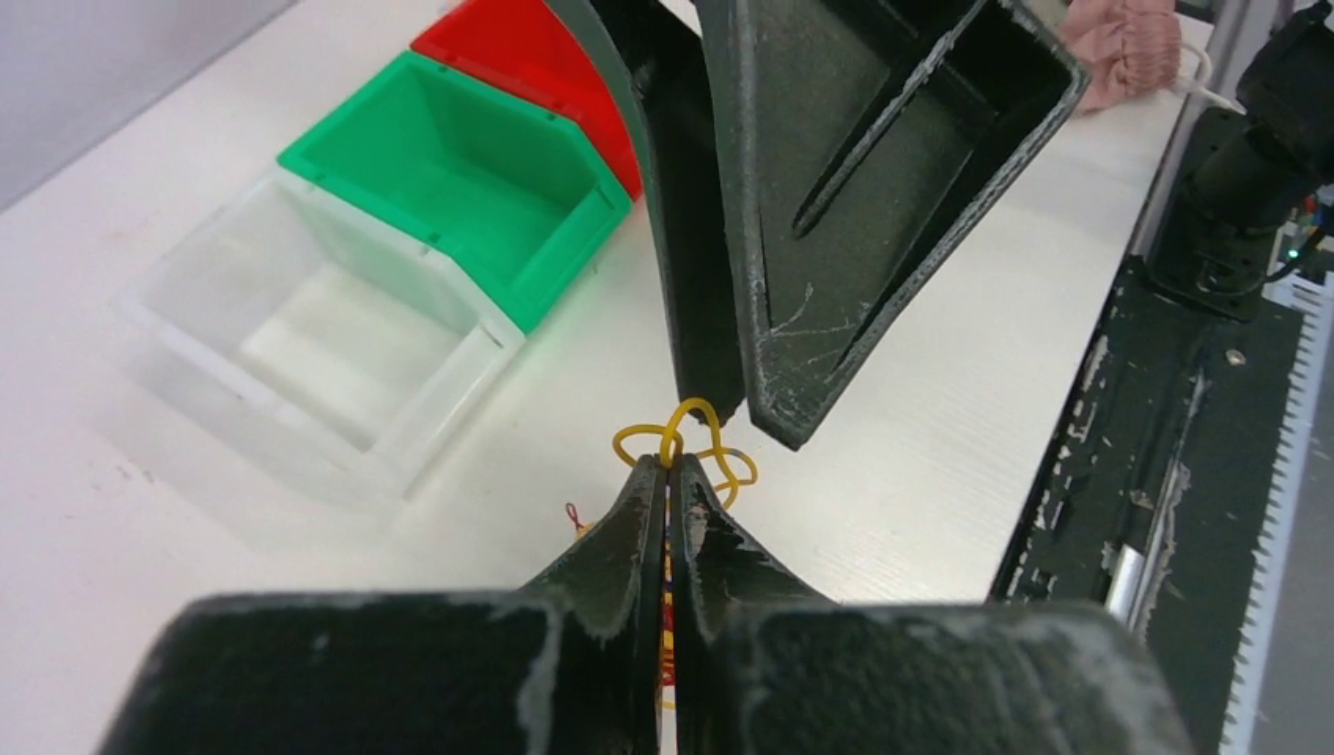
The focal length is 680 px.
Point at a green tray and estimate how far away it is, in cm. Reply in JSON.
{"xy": [452, 158], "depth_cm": 50.7}
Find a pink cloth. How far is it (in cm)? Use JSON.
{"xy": [1119, 32], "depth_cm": 52.7}
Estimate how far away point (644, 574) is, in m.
0.082
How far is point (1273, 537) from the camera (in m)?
0.382
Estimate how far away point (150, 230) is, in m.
0.482
